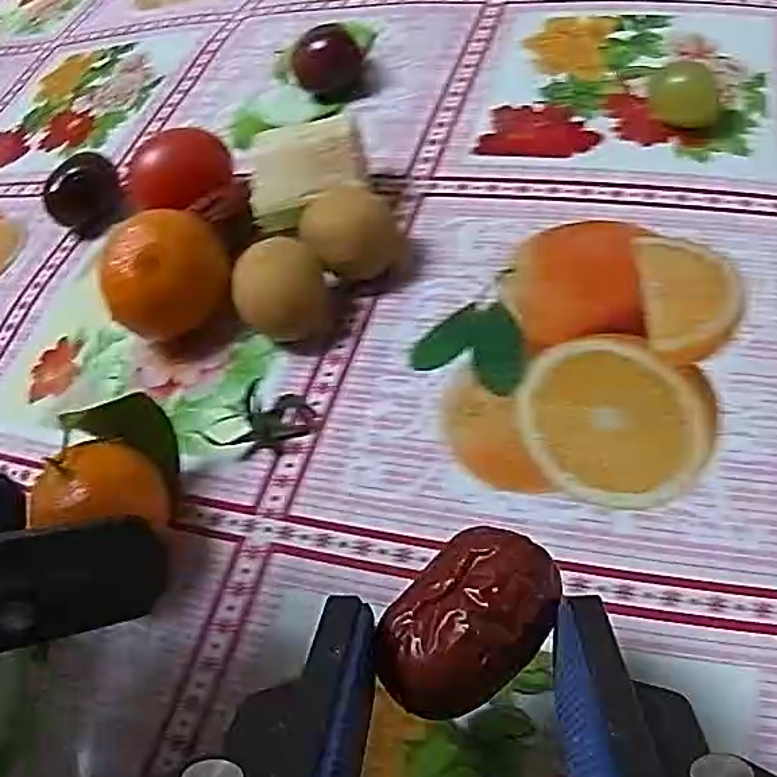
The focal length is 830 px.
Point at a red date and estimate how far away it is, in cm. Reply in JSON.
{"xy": [462, 633], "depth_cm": 11.2}
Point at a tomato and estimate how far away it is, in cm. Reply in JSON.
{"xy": [169, 170], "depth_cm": 23.8}
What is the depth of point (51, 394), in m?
0.223
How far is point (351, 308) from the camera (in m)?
0.222
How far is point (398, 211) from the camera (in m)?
0.244
